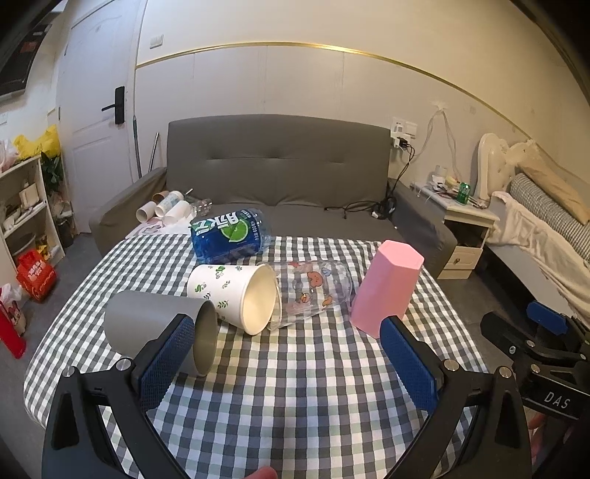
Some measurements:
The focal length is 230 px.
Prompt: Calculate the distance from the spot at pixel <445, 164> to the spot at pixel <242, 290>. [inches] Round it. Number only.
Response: 59

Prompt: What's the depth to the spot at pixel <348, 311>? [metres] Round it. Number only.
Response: 0.26

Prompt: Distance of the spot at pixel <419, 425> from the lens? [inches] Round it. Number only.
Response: 5

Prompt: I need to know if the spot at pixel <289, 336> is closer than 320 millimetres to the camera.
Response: Yes.

